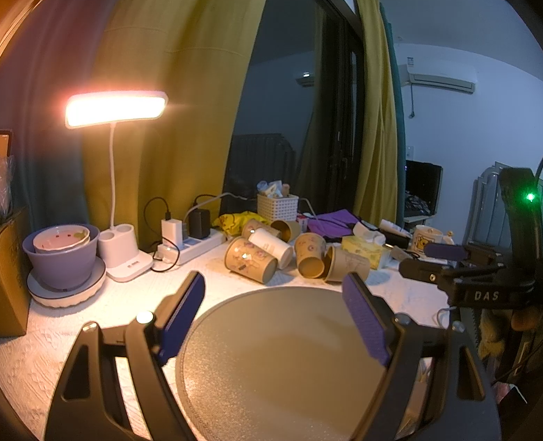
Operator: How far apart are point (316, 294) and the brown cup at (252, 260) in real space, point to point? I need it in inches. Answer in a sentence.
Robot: Point (316, 294) and the brown cup at (252, 260) sit about 5.0 inches from each other.
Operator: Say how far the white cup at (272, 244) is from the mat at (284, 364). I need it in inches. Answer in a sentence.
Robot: Taking depth into account, the white cup at (272, 244) and the mat at (284, 364) are 10.3 inches apart.
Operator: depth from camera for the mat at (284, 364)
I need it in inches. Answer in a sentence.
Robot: The range from the camera to the mat at (284, 364) is 8.0 inches.
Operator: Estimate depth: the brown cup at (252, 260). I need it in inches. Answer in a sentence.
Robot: The camera sees the brown cup at (252, 260) at a depth of 14.6 inches.
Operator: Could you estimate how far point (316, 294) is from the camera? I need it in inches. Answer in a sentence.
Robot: Relative to the camera, point (316, 294) sits at a depth of 13.8 inches.
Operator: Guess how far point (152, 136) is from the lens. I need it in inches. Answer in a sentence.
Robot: The image puts point (152, 136) at a depth of 15.2 inches.
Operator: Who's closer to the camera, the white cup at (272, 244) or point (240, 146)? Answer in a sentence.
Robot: For the white cup at (272, 244) versus point (240, 146), closer to the camera is the white cup at (272, 244).
